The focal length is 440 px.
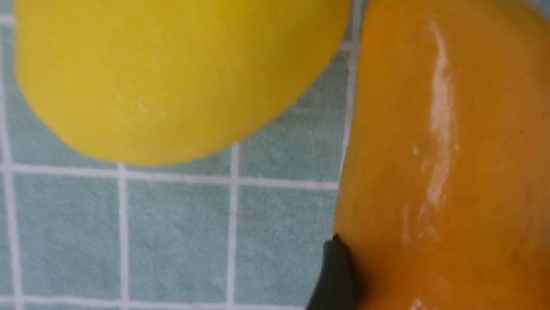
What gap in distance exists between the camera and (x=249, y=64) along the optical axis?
9.8 cm

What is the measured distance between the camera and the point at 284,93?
11.0 centimetres

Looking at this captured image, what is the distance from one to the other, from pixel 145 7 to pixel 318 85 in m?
0.074

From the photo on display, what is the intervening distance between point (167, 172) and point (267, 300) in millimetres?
61

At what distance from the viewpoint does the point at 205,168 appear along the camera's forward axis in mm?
156

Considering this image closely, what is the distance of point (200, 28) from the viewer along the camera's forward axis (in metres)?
0.092

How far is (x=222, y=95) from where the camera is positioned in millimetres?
100

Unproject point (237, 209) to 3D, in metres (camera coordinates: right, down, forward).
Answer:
(-0.013, 0.020, 0.159)

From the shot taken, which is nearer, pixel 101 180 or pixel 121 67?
pixel 121 67

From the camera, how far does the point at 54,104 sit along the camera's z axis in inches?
4.04

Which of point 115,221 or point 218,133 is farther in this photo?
point 115,221

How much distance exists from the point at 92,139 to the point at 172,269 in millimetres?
73

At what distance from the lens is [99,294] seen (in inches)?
6.37

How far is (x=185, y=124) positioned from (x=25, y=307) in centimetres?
11.2

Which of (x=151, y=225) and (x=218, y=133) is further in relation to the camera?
(x=151, y=225)

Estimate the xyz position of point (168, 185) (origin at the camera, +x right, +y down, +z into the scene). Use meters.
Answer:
(-0.038, 0.011, 0.156)

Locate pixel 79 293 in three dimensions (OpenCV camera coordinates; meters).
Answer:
(-0.072, 0.051, 0.162)

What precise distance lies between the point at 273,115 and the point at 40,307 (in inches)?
4.67

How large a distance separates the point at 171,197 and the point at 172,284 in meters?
0.033

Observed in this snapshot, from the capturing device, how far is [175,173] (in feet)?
0.511

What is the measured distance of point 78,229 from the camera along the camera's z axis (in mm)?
158
